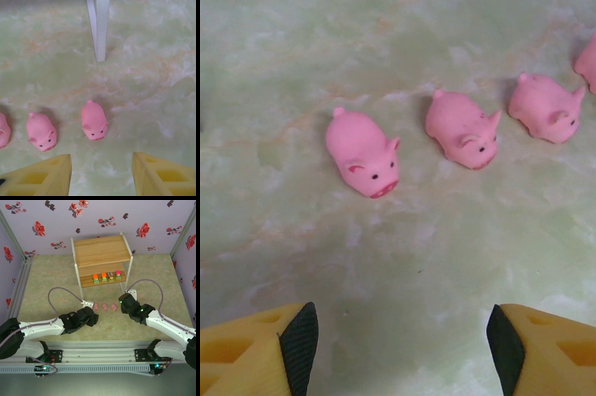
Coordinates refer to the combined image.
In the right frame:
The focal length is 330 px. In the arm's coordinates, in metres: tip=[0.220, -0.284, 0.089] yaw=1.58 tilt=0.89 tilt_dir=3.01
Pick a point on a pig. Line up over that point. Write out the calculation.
Pig: at (361, 153)
Where the gripper would land: (380, 308)
Offset right in the picture ~ -0.014 m
Offset up in the picture ~ 0.072 m
Picture right, in the arm's axes = (cos(yaw), sin(yaw)) = (cos(1.58), sin(1.58)) = (-0.009, 1.000)
Picture up, in the arm's axes = (-sin(yaw), cos(yaw)) = (-1.000, -0.009)
Move = offset right * picture right + offset up * picture up = -0.014 * (-0.009, 1.000) + 0.072 * (-1.000, -0.009) = (-0.072, -0.015) m
Target = tip + move = (0.220, -0.284) + (-0.072, -0.015) = (0.148, -0.299) m
Distance to move = sqrt((-0.072)**2 + (-0.015)**2) = 0.074 m
Lined up to begin with (within 0.02 m)? 0.074 >= 0.02, so no
